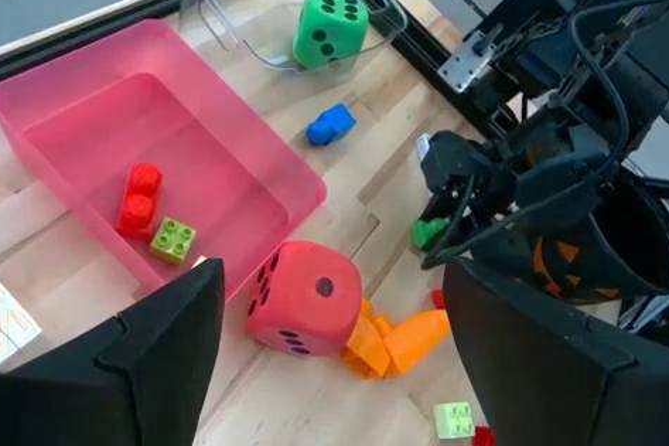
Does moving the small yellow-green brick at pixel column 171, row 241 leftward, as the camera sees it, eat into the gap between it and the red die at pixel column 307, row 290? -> no
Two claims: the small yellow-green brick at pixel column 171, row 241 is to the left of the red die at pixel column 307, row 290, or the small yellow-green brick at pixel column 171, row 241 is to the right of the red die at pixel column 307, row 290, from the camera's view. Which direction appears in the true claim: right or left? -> left
